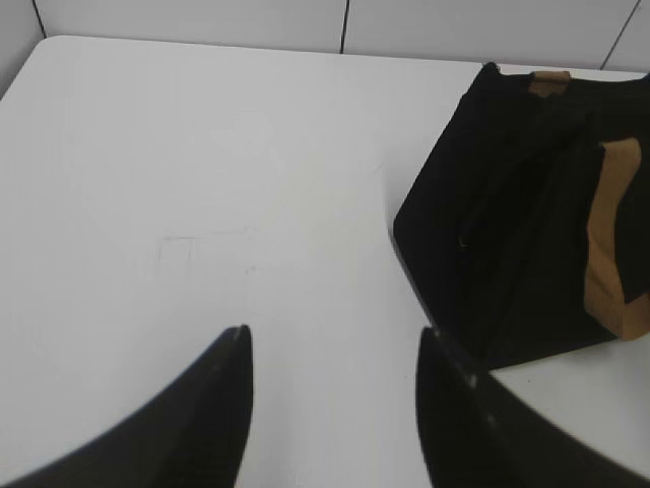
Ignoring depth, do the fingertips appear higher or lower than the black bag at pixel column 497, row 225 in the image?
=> lower
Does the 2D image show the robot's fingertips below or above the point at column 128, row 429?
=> above
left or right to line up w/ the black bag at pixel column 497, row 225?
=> right
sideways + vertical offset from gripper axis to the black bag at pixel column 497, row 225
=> 0.113 m right / 0.045 m down
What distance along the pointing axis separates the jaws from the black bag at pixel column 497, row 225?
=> ~0.223 m
